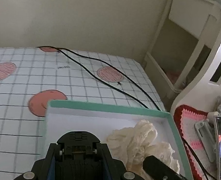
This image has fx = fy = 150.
Of the black toy car at (77, 176) and the teal-rimmed box at (173, 127), the one in front from the camera's view is the black toy car.
Of the spot at (127, 113) and the spot at (52, 106), the one in front from the camera's view is the spot at (52, 106).
Of the spot at (2, 63) and the spot at (88, 63), the one in front from the camera's view is the spot at (2, 63).
Of the spot at (53, 54) and the spot at (140, 37), the one in front from the camera's view is the spot at (53, 54).
The distance from the black toy car at (77, 176) to the teal-rimmed box at (173, 127) is 23 cm.
The range from the camera to the spot at (128, 82) is 37 cm.
The vector from the spot at (128, 82) to the spot at (140, 37) has a length of 23 cm.
Straight-line distance, the spot at (127, 113) to the spot at (88, 63): 18 cm.
